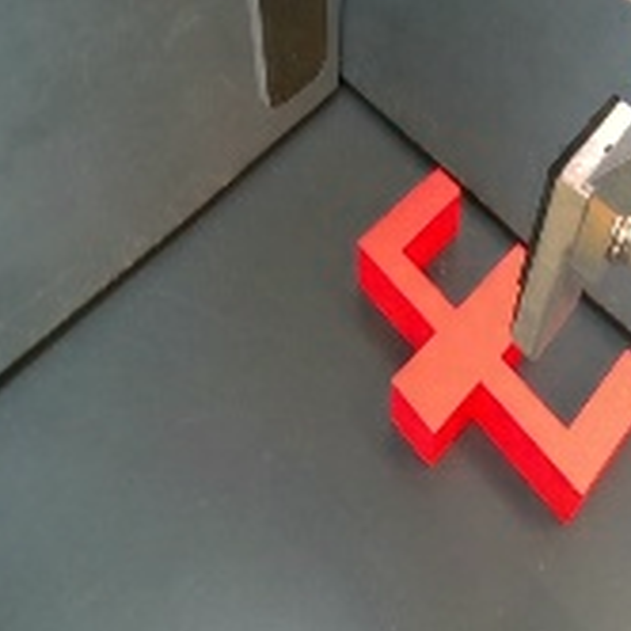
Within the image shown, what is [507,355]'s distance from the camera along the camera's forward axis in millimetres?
317

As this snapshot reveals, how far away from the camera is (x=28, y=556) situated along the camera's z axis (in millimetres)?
307

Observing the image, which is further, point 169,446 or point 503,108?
point 503,108

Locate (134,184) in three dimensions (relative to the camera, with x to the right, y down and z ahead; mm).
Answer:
(-109, -60, 371)

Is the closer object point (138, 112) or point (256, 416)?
point (256, 416)

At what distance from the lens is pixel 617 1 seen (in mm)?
326

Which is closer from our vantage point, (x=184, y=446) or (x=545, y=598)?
(x=545, y=598)

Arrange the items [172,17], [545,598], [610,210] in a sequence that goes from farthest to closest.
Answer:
[172,17], [545,598], [610,210]

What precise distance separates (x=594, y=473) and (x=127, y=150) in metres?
0.29

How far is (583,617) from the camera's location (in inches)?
10.67

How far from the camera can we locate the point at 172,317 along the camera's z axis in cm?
36.4

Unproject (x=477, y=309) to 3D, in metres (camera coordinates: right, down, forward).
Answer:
(0.087, -0.002, 0.314)

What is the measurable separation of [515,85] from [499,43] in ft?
0.08

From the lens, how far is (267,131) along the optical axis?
1.347ft

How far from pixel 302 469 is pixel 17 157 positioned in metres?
0.20

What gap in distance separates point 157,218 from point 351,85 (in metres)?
0.16

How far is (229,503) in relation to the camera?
310 mm

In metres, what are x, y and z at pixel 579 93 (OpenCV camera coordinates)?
(0.157, -0.099, 0.339)

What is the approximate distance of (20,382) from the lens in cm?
35.3

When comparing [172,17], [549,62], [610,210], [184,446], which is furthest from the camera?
[172,17]

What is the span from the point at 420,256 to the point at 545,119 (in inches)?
3.92

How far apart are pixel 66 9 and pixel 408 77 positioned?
21.4 centimetres

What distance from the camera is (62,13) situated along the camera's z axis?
0.34 meters
